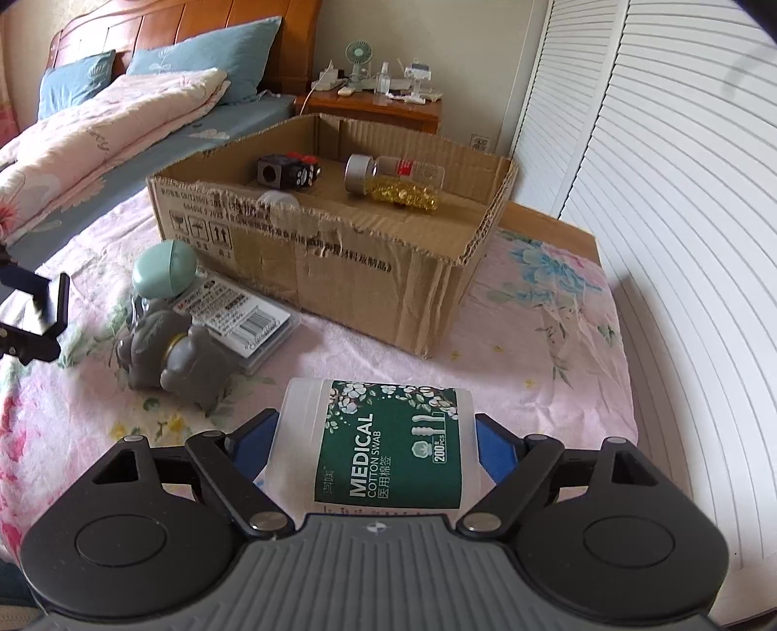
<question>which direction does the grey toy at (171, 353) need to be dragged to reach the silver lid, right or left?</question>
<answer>Right</answer>
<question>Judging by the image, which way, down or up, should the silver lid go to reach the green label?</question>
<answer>Down</answer>
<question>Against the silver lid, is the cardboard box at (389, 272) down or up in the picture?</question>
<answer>Down</answer>
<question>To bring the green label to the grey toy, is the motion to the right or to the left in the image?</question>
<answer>Left</answer>
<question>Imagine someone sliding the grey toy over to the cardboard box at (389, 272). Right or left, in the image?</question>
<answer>Right</answer>
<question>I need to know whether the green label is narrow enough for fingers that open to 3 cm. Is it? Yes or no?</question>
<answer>No</answer>
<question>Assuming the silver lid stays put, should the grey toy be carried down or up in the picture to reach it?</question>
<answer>Up</answer>
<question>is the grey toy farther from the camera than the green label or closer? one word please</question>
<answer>Farther</answer>
